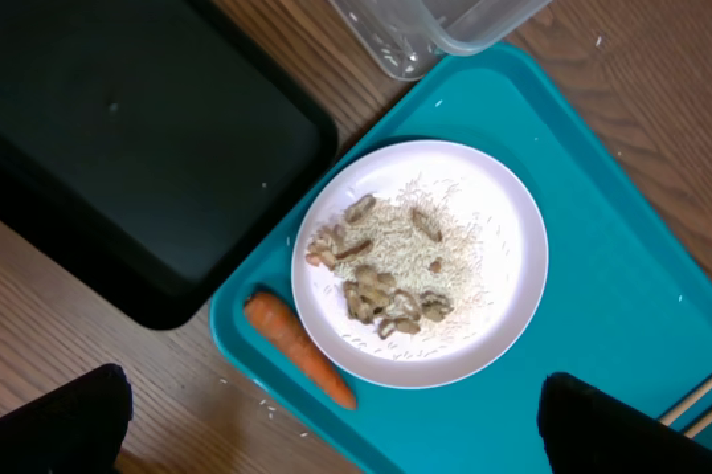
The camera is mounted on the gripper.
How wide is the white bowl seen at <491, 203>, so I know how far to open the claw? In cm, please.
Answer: 19 centimetres
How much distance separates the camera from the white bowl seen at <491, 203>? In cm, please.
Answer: 32 centimetres
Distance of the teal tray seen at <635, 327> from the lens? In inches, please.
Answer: 14 inches
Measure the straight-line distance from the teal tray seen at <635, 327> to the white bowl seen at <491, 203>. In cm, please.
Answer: 17 centimetres
